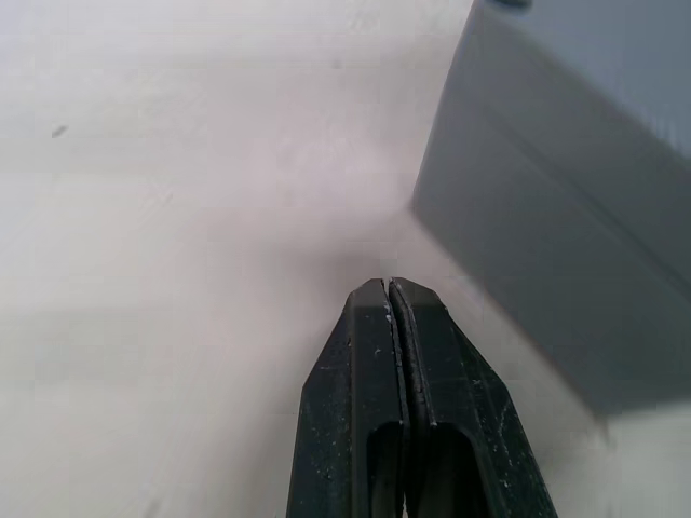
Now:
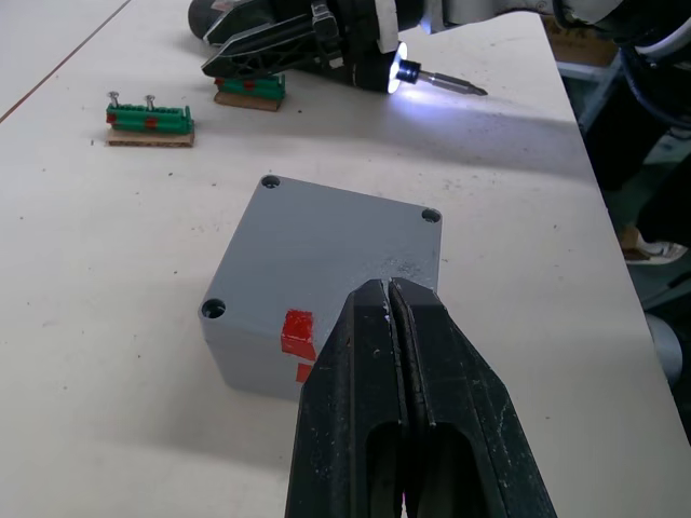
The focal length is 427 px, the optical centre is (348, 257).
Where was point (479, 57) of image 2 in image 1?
out of view
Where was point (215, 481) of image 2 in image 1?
hidden
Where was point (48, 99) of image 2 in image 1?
out of view
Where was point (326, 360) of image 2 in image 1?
on the gripper
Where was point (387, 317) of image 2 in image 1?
on the gripper
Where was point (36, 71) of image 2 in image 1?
out of view
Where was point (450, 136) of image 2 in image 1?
out of view
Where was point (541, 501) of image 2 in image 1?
on the gripper
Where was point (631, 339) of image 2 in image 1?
out of view
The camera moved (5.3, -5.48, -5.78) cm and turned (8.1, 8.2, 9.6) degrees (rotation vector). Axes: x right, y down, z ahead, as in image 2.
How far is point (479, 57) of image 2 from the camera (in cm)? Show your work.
In image 1: out of view, so can't triangulate
Estimated depth ≈ 38.0 cm
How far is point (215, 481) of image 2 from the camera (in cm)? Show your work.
In image 1: hidden, so can't triangulate
Estimated depth ≈ 15.4 cm
